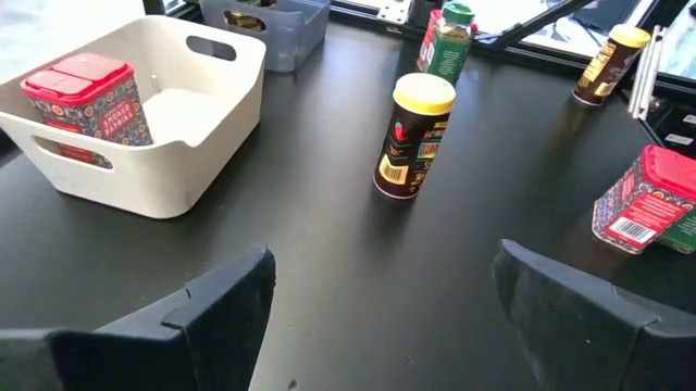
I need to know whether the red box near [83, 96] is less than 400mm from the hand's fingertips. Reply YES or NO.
YES
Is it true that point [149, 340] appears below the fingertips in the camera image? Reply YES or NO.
YES
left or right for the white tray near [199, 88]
left
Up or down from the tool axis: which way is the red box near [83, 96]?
up
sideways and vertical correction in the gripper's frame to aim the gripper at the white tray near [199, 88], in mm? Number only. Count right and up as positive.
[-186, 37]
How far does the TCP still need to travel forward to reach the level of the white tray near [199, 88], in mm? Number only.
326
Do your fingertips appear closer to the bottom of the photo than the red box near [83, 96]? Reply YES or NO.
YES
